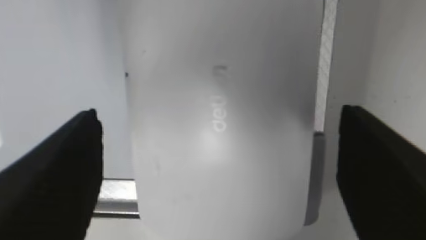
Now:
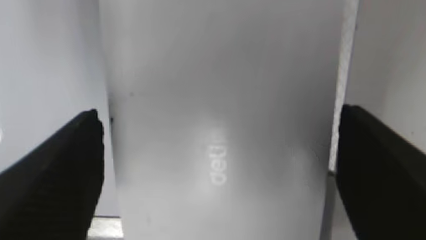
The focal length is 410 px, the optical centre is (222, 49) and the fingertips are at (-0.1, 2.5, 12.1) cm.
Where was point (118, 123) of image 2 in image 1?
[132, 77]
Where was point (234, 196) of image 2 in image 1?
[233, 147]
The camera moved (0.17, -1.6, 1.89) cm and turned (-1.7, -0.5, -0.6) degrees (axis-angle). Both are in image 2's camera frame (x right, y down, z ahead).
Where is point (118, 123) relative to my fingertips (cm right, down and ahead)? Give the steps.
Same point in image 1: (132, 77)
Lens distortion: small
With the camera's turn undone = (132, 77) rotated by (1.7, 0.5, 0.6) degrees = (136, 64)
Disparity in y = 64 - 123 = -59 px
Pixels from centre = 64 - 49 = 15 px
Depth = (focal length · move down - pixels from centre · move ahead) / disparity = (410 · (-1.6) - 15 · 1.89) / (-59) = (-656 - 28.35) / (-59) = -684.35 / (-59) = 11.6 cm
Right of the camera = (x - centre x) · depth / focal length = (118 - 222) · 11.6 / 410 = -2.9 cm
Down from the camera = (y - centre y) · depth / focal length = (123 - 49) · 11.6 / 410 = 2.1 cm
From the fingertips = (right, down, depth) - fingertips = (-2.9, 2.1, 11.6) - (-0.1, 2.5, 12.1) = (-2.8, -0.4, -0.5) cm
Between the fingers? maybe
